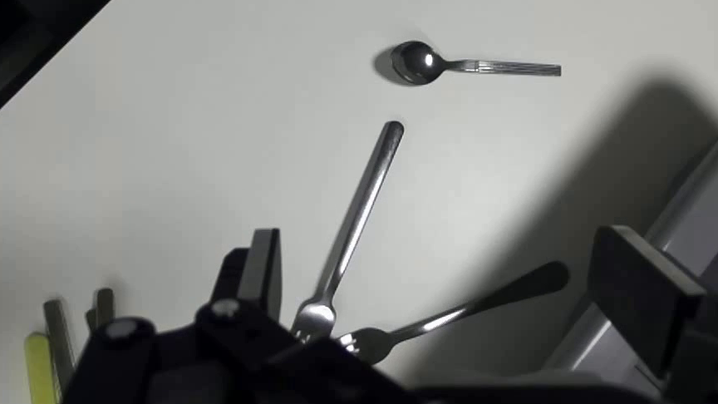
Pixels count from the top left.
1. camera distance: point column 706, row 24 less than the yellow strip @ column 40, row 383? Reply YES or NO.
NO
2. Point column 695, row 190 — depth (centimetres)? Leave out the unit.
33.3
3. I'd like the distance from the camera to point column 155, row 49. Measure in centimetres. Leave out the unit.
36.3
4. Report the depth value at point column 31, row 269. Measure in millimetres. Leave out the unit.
341
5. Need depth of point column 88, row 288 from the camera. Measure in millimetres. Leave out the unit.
348
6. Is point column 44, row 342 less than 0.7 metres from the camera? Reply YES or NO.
YES
